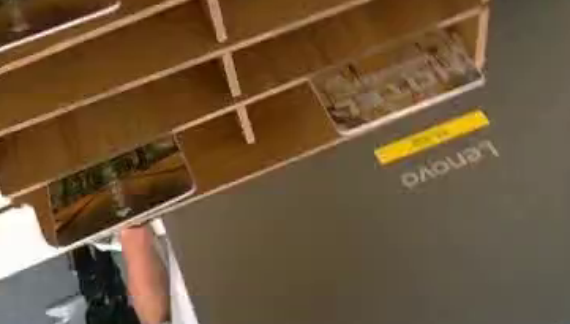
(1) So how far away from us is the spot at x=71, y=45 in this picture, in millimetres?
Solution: 224 millimetres
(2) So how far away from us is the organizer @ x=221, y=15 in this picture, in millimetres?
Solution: 239 millimetres
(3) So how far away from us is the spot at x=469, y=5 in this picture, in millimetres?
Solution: 279 millimetres
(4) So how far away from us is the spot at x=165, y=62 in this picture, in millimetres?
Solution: 243 millimetres
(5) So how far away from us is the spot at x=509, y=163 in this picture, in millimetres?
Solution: 432 millimetres
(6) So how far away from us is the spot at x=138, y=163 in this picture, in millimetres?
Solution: 256 millimetres
